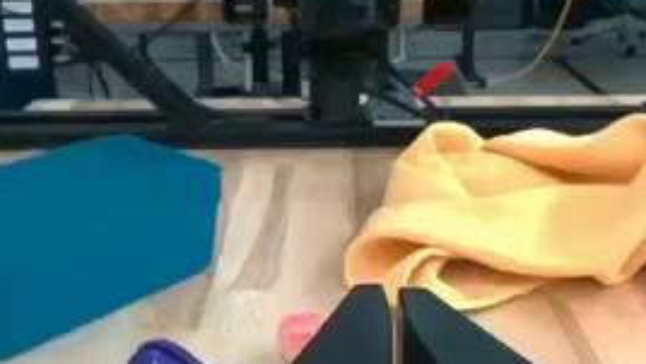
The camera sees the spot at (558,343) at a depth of 43.3 centimeters.
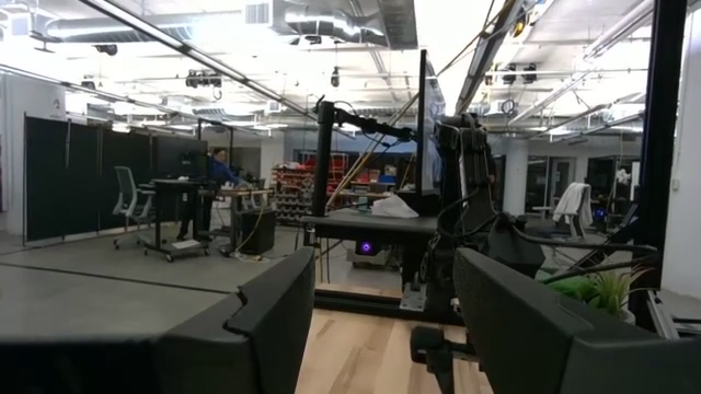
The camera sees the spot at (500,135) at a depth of 474.7 centimeters.
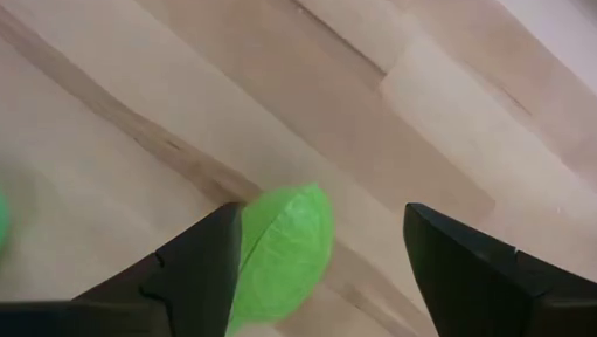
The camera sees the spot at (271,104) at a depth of 19.9 centimeters.
